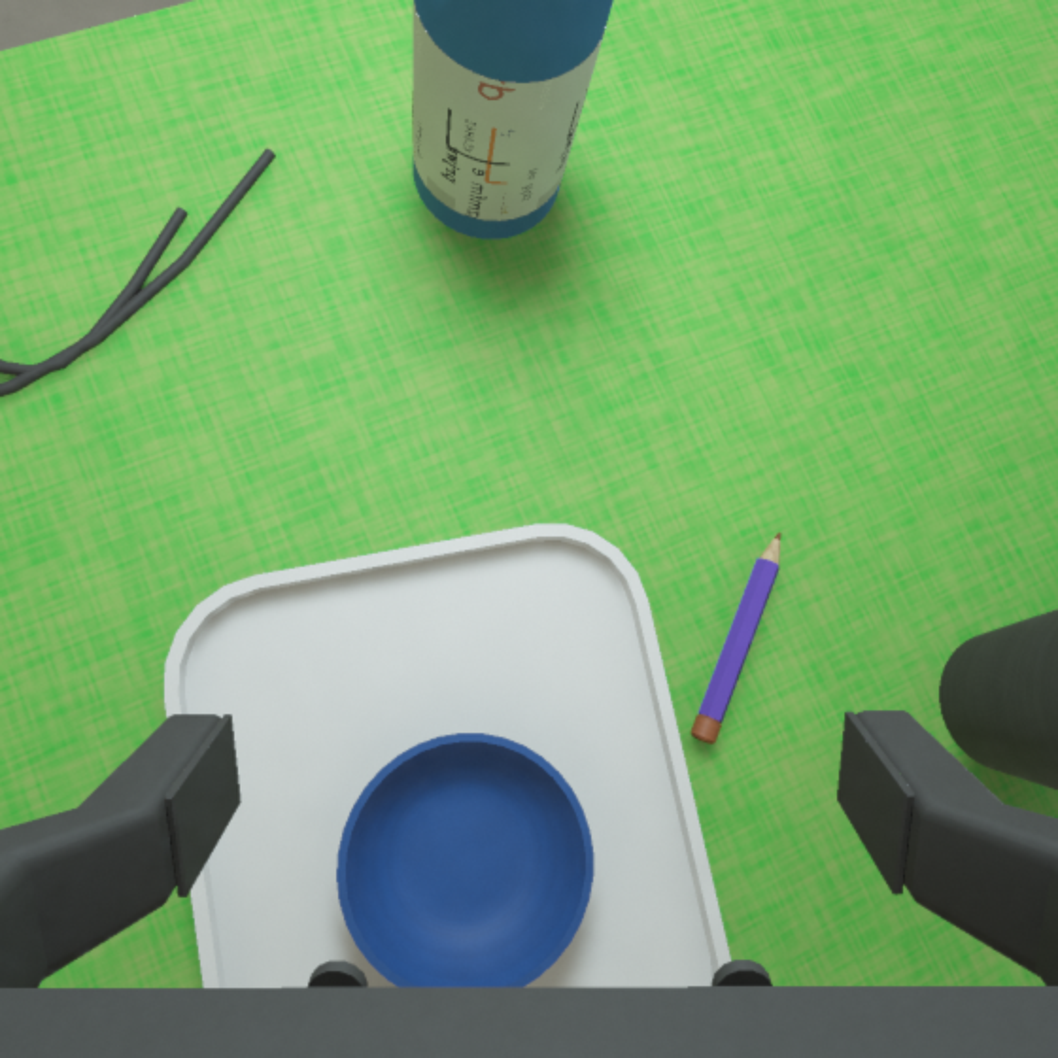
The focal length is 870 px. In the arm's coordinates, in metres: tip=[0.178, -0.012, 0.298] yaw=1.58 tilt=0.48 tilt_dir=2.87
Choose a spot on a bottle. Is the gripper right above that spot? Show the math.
Bottle: at (497, 106)
Spot straight below the gripper: (460, 721)
Gap right in the image ≈ 0.006 m
Gap up in the image ≈ 0.201 m
Image right, in the arm's axes = (cos(yaw), sin(yaw)) = (cos(1.58), sin(1.58)) = (-0.009, 1.000)
Image up, in the arm's axes = (-sin(yaw), cos(yaw)) = (-1.000, -0.009)
Move = gap right × image right + gap up × image up = 0.006 × (-0.009, 1.000) + 0.201 × (-1.000, -0.009) = (-0.201, 0.004) m
New position = tip + move = (0.178, -0.012) + (-0.201, 0.004) = (-0.023, -0.008) m
Distance to move = √((-0.201)² + 0.004²) = 0.201 m
Lined up (within 0.02 m)? 0.201 ≥ 0.02, so no
